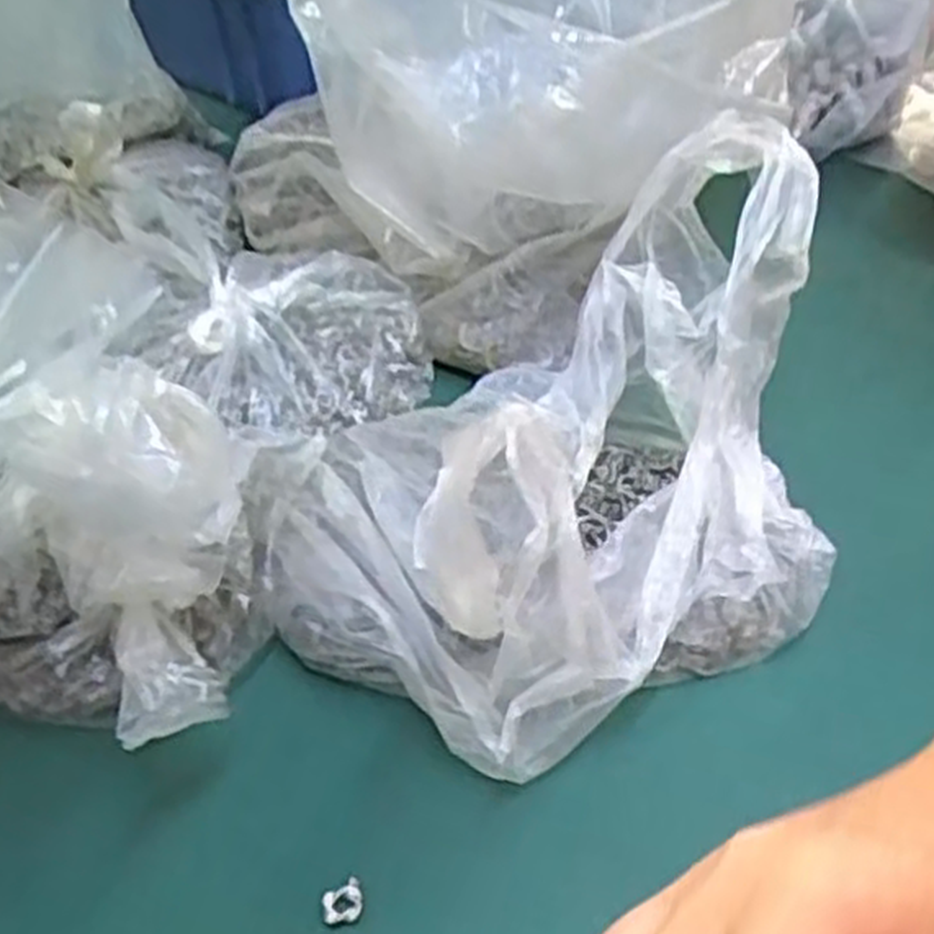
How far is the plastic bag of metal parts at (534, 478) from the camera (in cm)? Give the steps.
Edges: (275, 633), (818, 182)
Physical span ≈ 22.4 cm
Apparent span = √((818 - 275)² + (633 - 182)²) = 706 px
Focal length ≈ 1090 px
Distance = focal length × physical span / apparent span = 1090 × 22.4 / 706 = 34.6 cm
